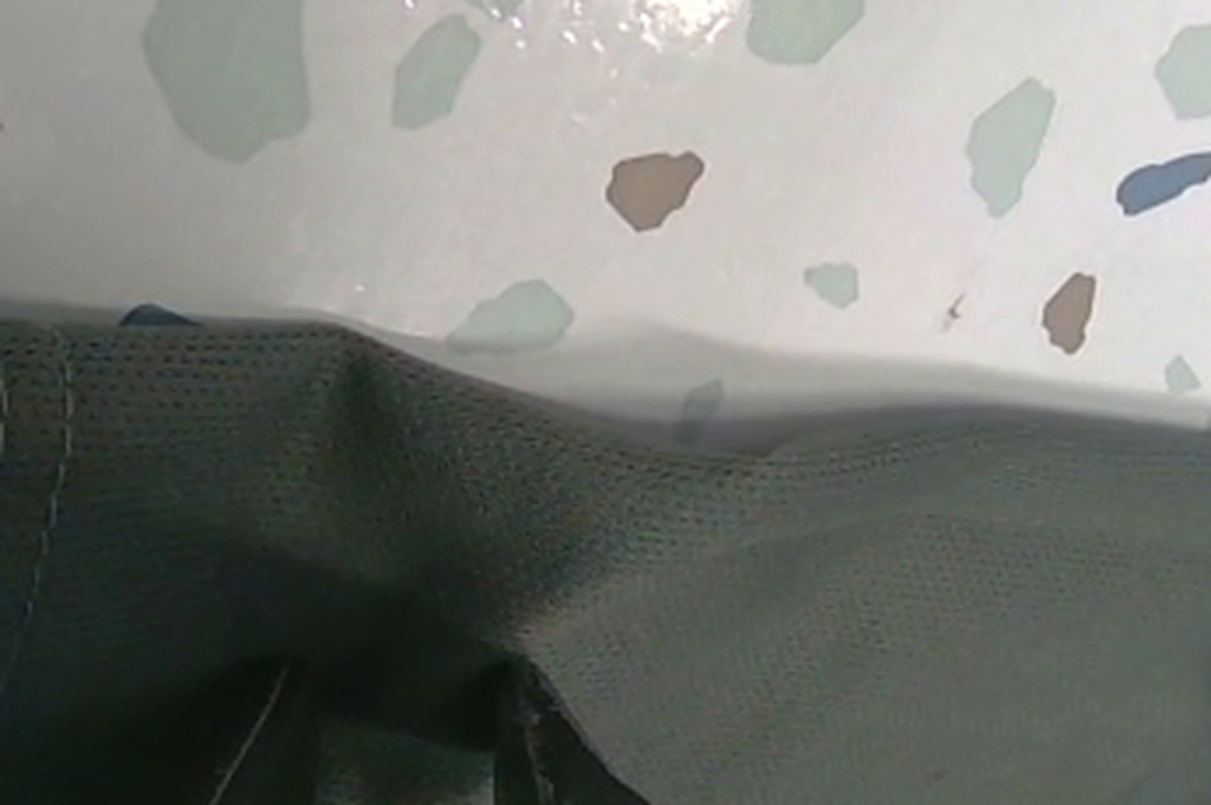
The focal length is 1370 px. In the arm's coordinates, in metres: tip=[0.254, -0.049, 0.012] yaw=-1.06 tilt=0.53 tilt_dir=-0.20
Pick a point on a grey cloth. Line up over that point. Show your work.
Grey cloth: at (1037, 691)
Going straight down, the gripper lands at: (383, 658)
Error right in the image ≈ 0.100 m
Error up in the image ≈ -0.030 m
Image right, in the arm's axes = (cos(yaw), sin(yaw)) = (cos(-1.06), sin(-1.06)) = (0.489, -0.872)
Image up, in the arm's axes = (-sin(yaw), cos(yaw)) = (0.872, 0.489)
Move = error right × image right + error up × image up = 0.100 × (0.489, -0.872) + (-0.030) × (0.872, 0.489) = (0.023, -0.102) m
Target = tip + move = (0.254, -0.049) + (0.023, -0.102) = (0.277, -0.151) m
Distance to move = √(0.023² + (-0.102)²) = 0.105 m
Lined up before the move (within 0.02 m)? 0.105 ≥ 0.02, so no
